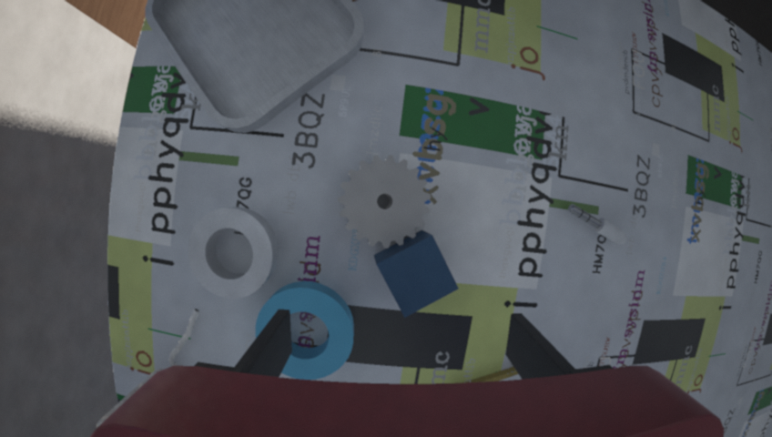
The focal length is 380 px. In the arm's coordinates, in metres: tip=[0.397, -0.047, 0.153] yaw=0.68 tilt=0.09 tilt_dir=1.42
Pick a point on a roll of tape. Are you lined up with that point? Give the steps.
Roll of tape: at (329, 312)
Going straight down, the gripper lands at: (387, 294)
Error right in the picture: about -0.037 m
Error up in the picture: about -0.007 m
Picture right, in the arm's axes = (cos(yaw), sin(yaw)) = (cos(0.68), sin(0.68)) = (0.778, 0.629)
Picture up, in the arm's axes = (-sin(yaw), cos(yaw)) = (-0.629, 0.778)
Move = error right * picture right + error up * picture up = -0.037 * (0.778, 0.629) + (-0.007) * (-0.629, 0.778) = (-0.024, -0.029) m
Target = tip + move = (0.397, -0.047) + (-0.024, -0.029) = (0.373, -0.076) m
Length of the move = sqrt((-0.024)^2 + (-0.029)^2) = 0.038 m
Lined up (within 0.02 m)? 0.038 >= 0.02, so no
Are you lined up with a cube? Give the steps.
Cube: at (415, 272)
Going straight down, the gripper lands at: (387, 294)
Error right in the picture: about 0.013 m
Error up in the picture: about 0.022 m
Picture right, in the arm's axes = (cos(yaw), sin(yaw)) = (cos(0.68), sin(0.68)) = (0.778, 0.629)
Picture up, in the arm's axes = (-sin(yaw), cos(yaw)) = (-0.629, 0.778)
Move = error right * picture right + error up * picture up = 0.013 * (0.778, 0.629) + 0.022 * (-0.629, 0.778) = (-0.004, 0.025) m
Target = tip + move = (0.397, -0.047) + (-0.004, 0.025) = (0.393, -0.022) m
Length of the move = sqrt((-0.004)^2 + 0.025^2) = 0.025 m
Lined up (within 0.02 m)? 0.025 >= 0.02, so no
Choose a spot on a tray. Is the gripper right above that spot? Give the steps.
Tray: at (255, 51)
Going straight down, the gripper lands at: (387, 294)
Error right in the picture: about -0.093 m
Error up in the picture: about 0.160 m
Picture right, in the arm's axes = (cos(yaw), sin(yaw)) = (cos(0.68), sin(0.68)) = (0.778, 0.629)
Picture up, in the arm's axes = (-sin(yaw), cos(yaw)) = (-0.629, 0.778)
Move = error right * picture right + error up * picture up = -0.093 * (0.778, 0.629) + 0.160 * (-0.629, 0.778) = (-0.173, 0.066) m
Target = tip + move = (0.397, -0.047) + (-0.173, 0.066) = (0.224, 0.019) m
Length of the move = sqrt((-0.173)^2 + 0.066^2) = 0.185 m
Lined up (within 0.02 m)? 0.185 >= 0.02, so no
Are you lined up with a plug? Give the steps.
Plug: at (600, 225)
Going straight down, the gripper lands at: (387, 294)
Error right in the picture: about 0.153 m
Error up in the picture: about 0.048 m
Picture right, in the arm's axes = (cos(yaw), sin(yaw)) = (cos(0.68), sin(0.68)) = (0.778, 0.629)
Picture up, in the arm's axes = (-sin(yaw), cos(yaw)) = (-0.629, 0.778)
Move = error right * picture right + error up * picture up = 0.153 * (0.778, 0.629) + 0.048 * (-0.629, 0.778) = (0.089, 0.134) m
Target = tip + move = (0.397, -0.047) + (0.089, 0.134) = (0.486, 0.087) m
Length of the move = sqrt(0.089^2 + 0.134^2) = 0.161 m
Lined up (within 0.02 m)? 0.161 >= 0.02, so no
